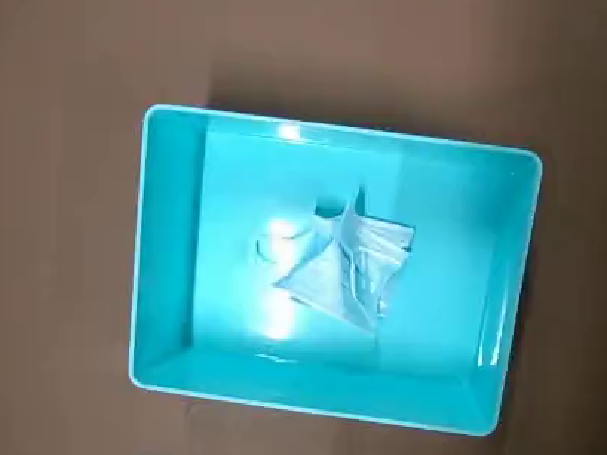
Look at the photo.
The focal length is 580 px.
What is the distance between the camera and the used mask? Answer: 20.3 inches.
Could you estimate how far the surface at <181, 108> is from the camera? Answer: 19.2 inches.
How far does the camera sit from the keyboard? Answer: Not in frame.
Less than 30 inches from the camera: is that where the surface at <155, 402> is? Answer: Yes.
